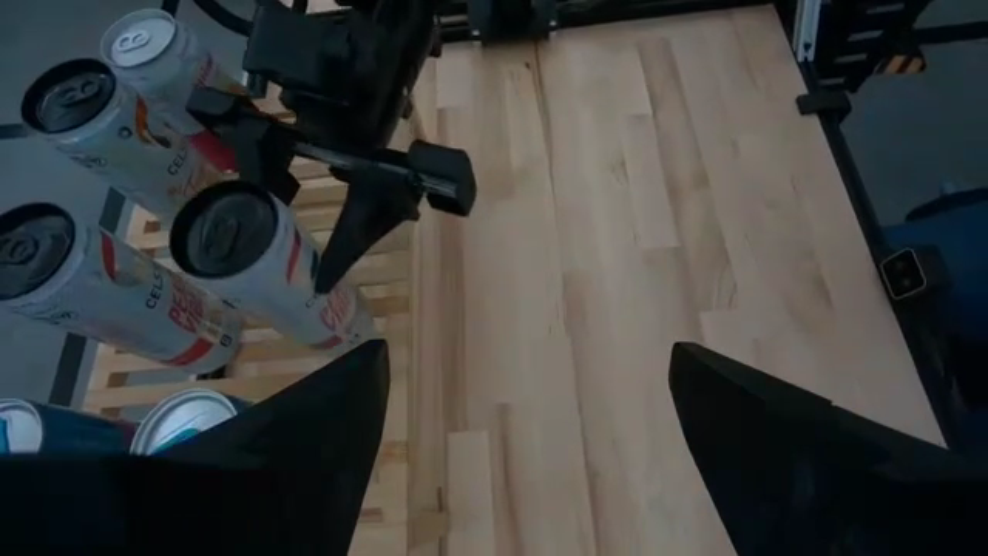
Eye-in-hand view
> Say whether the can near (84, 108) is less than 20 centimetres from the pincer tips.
nope
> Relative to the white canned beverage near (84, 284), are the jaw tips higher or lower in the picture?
lower
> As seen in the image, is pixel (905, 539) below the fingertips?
yep
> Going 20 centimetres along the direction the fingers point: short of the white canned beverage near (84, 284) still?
nope
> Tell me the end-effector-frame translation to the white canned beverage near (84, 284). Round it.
left: 21 centimetres / down: 3 centimetres / forward: 13 centimetres
